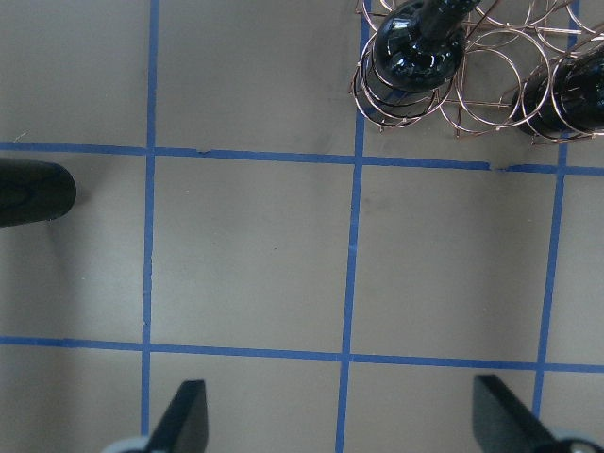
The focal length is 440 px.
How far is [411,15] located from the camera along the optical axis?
0.322 metres

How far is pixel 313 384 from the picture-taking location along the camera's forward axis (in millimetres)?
538

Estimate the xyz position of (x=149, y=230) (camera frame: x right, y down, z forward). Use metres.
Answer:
(-0.190, 0.009, 0.523)

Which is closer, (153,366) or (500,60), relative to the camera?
(500,60)

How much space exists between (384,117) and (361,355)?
28.4cm

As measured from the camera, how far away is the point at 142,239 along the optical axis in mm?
524

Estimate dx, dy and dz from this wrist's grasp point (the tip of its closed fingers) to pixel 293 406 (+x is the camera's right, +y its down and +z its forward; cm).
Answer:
(-2.8, 16.7, 38.1)

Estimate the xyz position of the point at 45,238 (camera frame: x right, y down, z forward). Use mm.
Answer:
(-316, 18, 525)

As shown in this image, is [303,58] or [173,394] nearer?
[303,58]

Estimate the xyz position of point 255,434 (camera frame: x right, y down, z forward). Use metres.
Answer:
(-0.066, 0.264, 0.545)

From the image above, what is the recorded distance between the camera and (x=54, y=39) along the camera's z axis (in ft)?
1.652

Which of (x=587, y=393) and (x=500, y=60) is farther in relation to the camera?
(x=587, y=393)

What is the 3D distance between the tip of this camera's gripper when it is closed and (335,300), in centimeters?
37.0

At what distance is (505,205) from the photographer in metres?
0.515

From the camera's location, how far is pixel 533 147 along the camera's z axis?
508 millimetres

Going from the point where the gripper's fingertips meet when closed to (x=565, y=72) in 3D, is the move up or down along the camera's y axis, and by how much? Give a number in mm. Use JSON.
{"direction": "up", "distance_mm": 195}

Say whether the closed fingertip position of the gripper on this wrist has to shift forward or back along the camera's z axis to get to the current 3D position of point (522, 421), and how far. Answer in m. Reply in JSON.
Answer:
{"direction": "back", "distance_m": 0.045}

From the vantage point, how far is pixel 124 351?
0.537 meters

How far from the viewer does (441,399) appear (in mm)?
537

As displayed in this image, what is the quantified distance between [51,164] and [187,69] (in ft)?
0.628

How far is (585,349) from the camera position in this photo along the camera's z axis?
0.529 meters

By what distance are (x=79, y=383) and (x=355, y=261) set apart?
1.231 ft

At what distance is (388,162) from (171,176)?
0.842 ft

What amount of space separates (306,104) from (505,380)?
16.26 inches

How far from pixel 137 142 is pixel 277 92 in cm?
17.6
